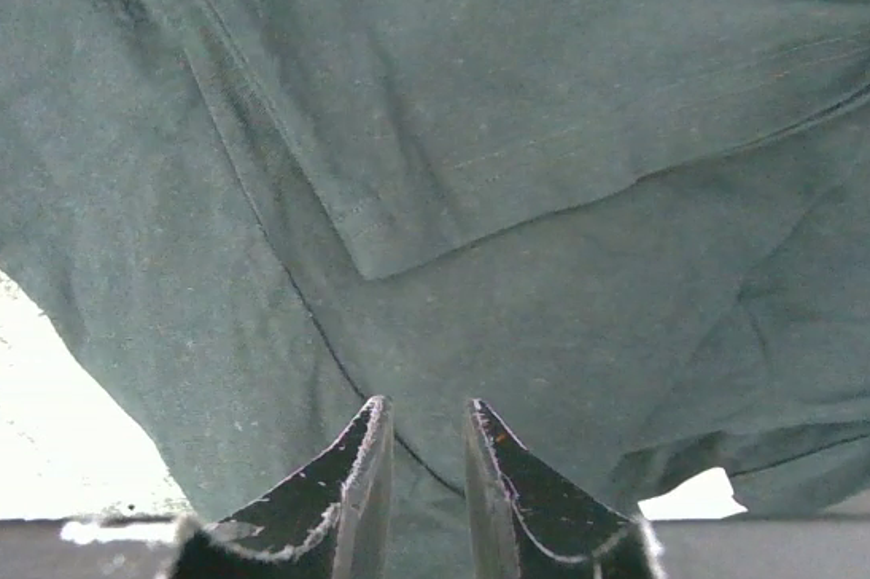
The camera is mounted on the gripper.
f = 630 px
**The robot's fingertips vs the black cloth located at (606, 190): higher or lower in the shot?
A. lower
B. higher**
A

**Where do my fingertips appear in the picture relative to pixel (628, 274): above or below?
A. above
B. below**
B

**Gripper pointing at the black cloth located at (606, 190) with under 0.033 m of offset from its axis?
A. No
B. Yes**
A

